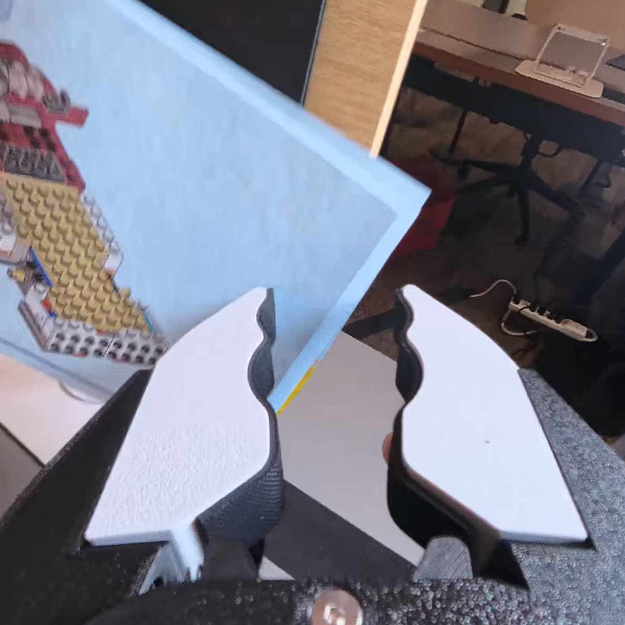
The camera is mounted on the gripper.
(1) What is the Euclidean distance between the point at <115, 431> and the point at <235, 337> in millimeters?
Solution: Approximately 34 millimeters.
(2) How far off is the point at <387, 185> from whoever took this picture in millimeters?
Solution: Approximately 127 millimeters.
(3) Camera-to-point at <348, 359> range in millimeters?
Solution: Approximately 387 millimeters.
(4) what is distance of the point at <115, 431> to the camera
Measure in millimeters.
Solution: Approximately 80 millimeters.
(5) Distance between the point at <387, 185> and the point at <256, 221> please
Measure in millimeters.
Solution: Approximately 45 millimeters.
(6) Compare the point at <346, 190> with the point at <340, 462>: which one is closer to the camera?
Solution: The point at <346, 190>.
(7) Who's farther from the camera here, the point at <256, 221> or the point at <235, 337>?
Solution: The point at <256, 221>.
